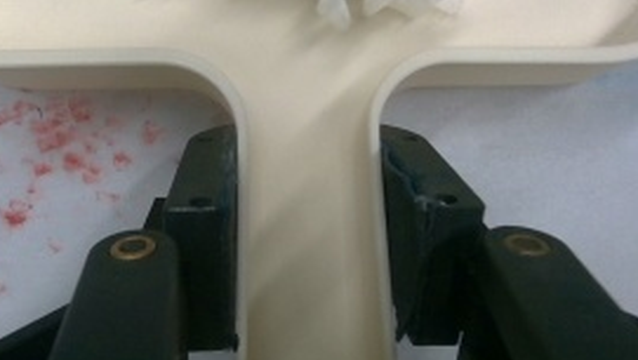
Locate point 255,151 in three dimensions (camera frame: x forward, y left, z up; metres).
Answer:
(0.099, 0.013, 0.005)

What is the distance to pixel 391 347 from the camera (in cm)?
8.3

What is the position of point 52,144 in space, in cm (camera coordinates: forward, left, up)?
(10.7, 5.8, 0.8)

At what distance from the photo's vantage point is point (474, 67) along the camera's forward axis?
9.3 centimetres

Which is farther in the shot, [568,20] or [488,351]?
[568,20]

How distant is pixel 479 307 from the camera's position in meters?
0.067

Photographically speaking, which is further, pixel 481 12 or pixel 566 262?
pixel 481 12

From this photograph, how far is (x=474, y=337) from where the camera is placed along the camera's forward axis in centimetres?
6.8

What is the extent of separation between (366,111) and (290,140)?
1.6 centimetres

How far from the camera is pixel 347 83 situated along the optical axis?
0.341 ft

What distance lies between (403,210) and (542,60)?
3.9cm

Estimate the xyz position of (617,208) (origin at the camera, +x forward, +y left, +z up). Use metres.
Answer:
(0.117, -0.065, -0.006)

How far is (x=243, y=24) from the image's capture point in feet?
0.348

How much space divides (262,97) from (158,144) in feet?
0.085

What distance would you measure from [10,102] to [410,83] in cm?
8.5

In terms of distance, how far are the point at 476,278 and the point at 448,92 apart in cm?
5.6

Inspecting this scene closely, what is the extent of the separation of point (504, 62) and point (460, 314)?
4.5 centimetres

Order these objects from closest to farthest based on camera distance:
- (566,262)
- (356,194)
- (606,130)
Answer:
(566,262)
(356,194)
(606,130)

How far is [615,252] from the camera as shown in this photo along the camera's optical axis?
0.378 ft

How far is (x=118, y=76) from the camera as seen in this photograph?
8.8 cm

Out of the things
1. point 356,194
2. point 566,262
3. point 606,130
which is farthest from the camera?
point 606,130

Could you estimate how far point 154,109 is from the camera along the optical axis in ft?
0.357

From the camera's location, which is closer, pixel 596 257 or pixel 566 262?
pixel 566 262
